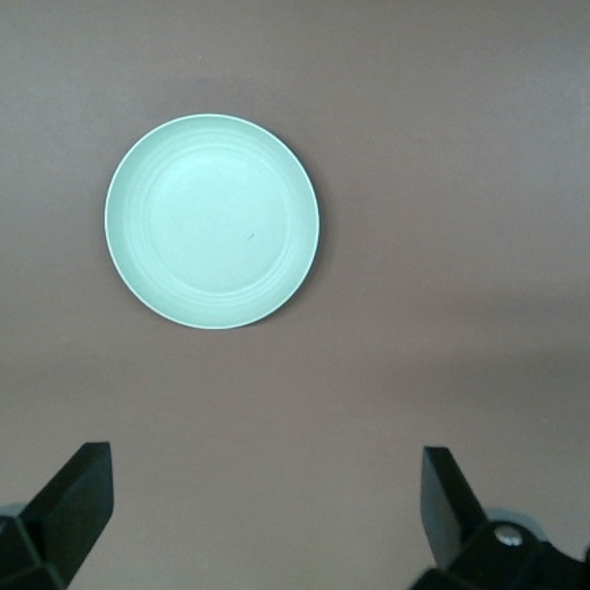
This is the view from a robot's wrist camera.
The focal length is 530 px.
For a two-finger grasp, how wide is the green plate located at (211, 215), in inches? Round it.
about 9 inches

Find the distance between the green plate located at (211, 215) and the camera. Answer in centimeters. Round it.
about 57 centimeters

